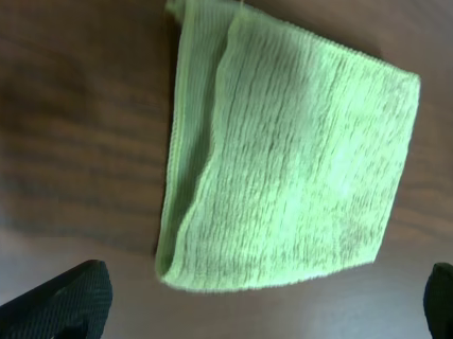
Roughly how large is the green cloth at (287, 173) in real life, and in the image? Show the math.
Actual size ≈ 13.4 cm
Edge pixels: (282, 284), (294, 27)
Apparent size = √((294 - 282)² + (284 - 27)²) = 257 px
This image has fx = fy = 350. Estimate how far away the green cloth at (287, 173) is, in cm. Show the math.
Depth = focal length × actual size / apparent size = 350 × 13.4 / 257 = 18.2 cm
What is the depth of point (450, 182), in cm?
34.4
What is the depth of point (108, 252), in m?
0.161
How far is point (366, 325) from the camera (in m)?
0.284
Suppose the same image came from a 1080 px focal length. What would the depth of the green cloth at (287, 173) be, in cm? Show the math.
Depth = focal length × actual size / apparent size = 1080 × 13.4 / 257 = 56.3 cm
